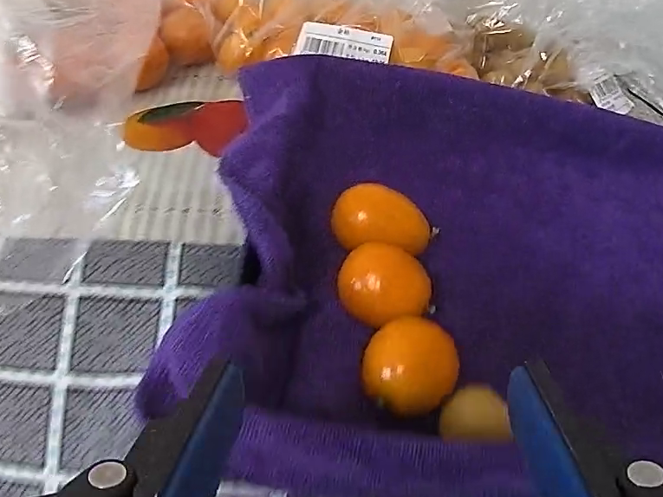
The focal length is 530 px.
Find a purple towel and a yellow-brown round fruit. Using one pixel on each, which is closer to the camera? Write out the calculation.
Purple towel: at (589, 231), depth ≈ 26.5 cm
Yellow-brown round fruit: at (367, 212), depth ≈ 21.4 cm
Depths: 21.4 < 26.5
Closer to the camera: yellow-brown round fruit
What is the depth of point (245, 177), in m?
0.209
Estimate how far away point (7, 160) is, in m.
0.206
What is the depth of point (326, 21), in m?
0.307
